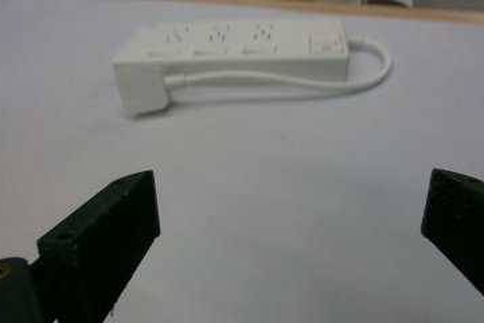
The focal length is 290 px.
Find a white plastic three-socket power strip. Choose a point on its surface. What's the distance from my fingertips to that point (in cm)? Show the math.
Where the fingertips would meet: at (287, 178), depth ≈ 11.2 cm
White plastic three-socket power strip: at (178, 55), depth ≈ 26.1 cm
Forward = object depth − fingertip depth = 26.1 − 11.2 = 14.9 cm
Right of the fingertips ≈ -8.6 cm
Down from the fingertips ≈ -10.1 cm
Total distance = √(forward² + right² + down²) = √(14.9² + (-8.6)² + (-10.1)²) = 19.9 cm
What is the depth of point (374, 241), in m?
0.152
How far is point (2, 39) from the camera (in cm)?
38.9
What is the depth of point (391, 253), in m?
0.147
